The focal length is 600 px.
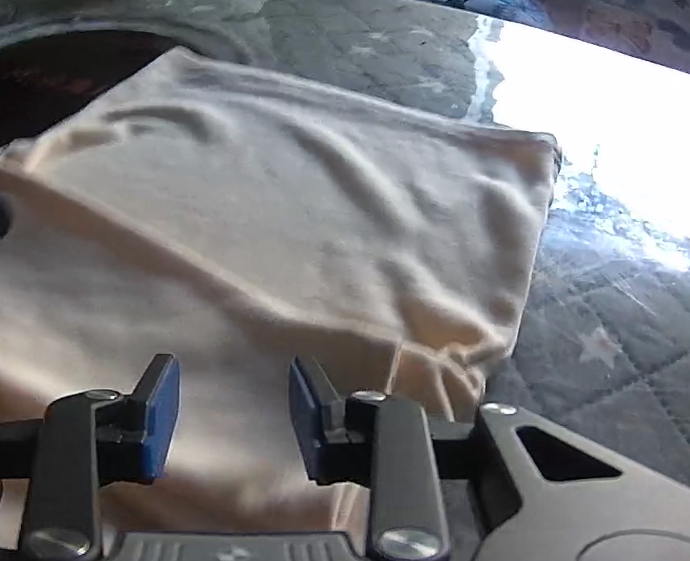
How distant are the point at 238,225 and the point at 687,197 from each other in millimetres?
291

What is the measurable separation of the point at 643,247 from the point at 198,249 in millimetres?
235

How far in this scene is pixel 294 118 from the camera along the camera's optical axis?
34.9cm

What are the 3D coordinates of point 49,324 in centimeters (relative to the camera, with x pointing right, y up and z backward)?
(-10.8, -1.8, -20.1)

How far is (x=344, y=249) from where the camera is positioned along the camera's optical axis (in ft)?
0.86

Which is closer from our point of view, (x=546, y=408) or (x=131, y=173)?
(x=546, y=408)

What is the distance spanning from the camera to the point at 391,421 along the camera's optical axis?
90 mm

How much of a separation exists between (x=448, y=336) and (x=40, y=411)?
5.78 inches

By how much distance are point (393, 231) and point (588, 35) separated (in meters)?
1.63

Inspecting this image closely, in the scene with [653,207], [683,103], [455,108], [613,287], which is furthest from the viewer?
[683,103]

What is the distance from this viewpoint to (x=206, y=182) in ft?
0.96

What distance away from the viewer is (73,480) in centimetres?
6.7

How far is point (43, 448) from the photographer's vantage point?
73mm

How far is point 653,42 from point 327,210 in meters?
1.68

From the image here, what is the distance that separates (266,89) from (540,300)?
227 mm

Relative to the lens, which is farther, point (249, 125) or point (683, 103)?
point (683, 103)

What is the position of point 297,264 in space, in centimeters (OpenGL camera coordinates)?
(-2.0, 0.7, -25.3)

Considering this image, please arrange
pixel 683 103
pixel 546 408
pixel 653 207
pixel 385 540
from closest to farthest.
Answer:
1. pixel 385 540
2. pixel 546 408
3. pixel 653 207
4. pixel 683 103

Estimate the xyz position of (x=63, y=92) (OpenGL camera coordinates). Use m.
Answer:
(-0.199, 0.135, -0.379)

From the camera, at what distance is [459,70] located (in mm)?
454

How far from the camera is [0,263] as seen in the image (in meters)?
0.22

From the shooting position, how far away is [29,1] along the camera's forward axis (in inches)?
21.16
